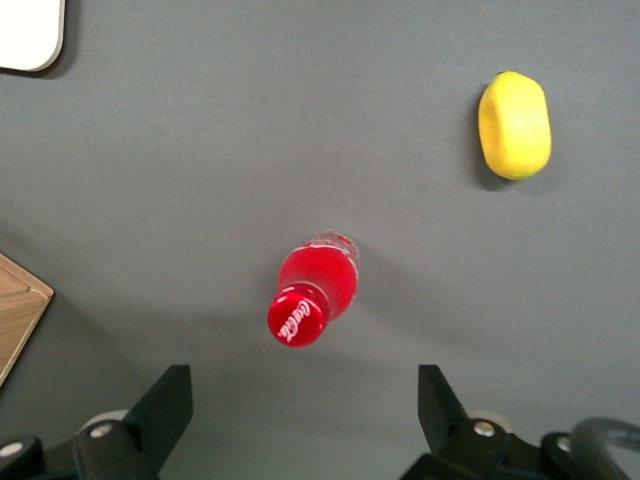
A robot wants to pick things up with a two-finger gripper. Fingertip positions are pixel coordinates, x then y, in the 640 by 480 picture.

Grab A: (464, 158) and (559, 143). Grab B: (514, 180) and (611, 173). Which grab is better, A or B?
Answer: A

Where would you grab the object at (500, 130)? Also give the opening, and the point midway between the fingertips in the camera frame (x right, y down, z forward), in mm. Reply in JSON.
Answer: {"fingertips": [[465, 126], [554, 130]], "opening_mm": 71, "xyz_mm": [152, -92, 314]}

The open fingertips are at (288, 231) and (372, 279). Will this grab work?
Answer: No

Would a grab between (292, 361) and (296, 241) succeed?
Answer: Yes

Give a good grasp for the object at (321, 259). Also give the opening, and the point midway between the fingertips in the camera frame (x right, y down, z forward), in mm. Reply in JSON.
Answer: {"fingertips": [[268, 269], [353, 314]], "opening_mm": 49, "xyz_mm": [-7, 27, 200]}

